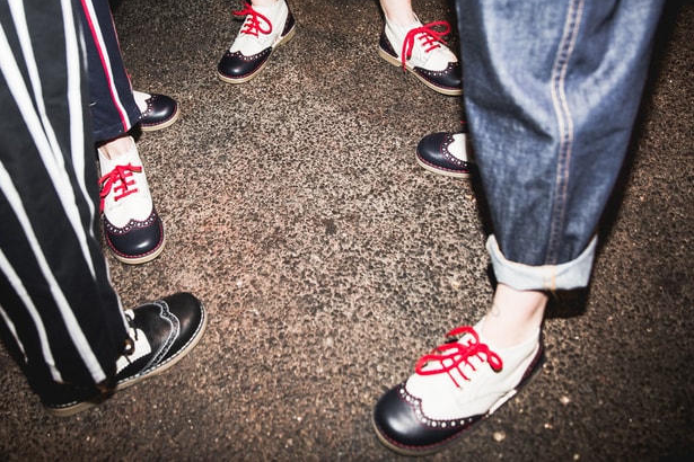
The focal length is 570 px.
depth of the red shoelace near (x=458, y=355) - 69.6cm
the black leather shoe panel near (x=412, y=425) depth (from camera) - 67.7cm
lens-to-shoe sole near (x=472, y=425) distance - 68.6cm
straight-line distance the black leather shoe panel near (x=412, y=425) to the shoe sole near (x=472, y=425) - 7.4cm
